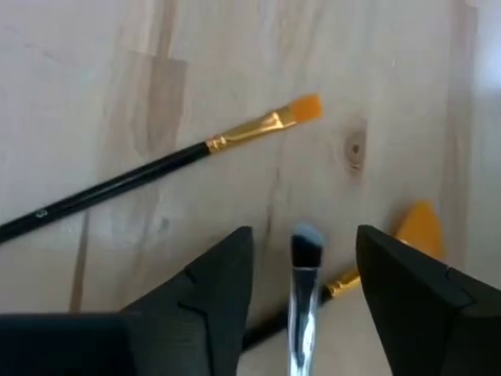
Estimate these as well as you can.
1. How far do the arm's fingertips sit from the thin paintbrush located at (301, 111), in millimetres?
45 mm.
